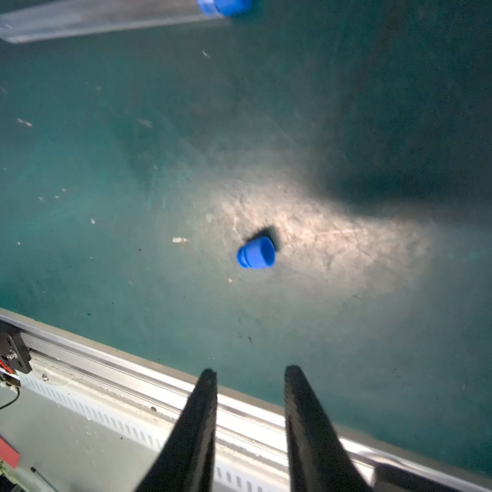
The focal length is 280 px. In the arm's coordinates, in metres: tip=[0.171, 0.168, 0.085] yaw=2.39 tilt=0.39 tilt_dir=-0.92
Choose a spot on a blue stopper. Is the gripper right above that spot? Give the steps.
Blue stopper: pixel (256, 253)
Where the gripper would land: (295, 275)
Error right in the image: about -0.020 m
Error up in the image: about 0.013 m
Image right, in the arm's axes = (cos(yaw), sin(yaw)) = (cos(2.39), sin(2.39)) = (-0.731, 0.683)
Image up, in the arm's axes = (-sin(yaw), cos(yaw)) = (-0.683, -0.731)
Move = error right * image right + error up * image up = -0.020 * (-0.731, 0.683) + 0.013 * (-0.683, -0.731) = (0.006, -0.023) m
Goal = tip + move = (0.171, 0.168) + (0.006, -0.023) = (0.177, 0.145) m
Length of the move = sqrt(0.006^2 + (-0.023)^2) = 0.024 m
Lined up (within 0.02 m)? 0.024 >= 0.02, so no
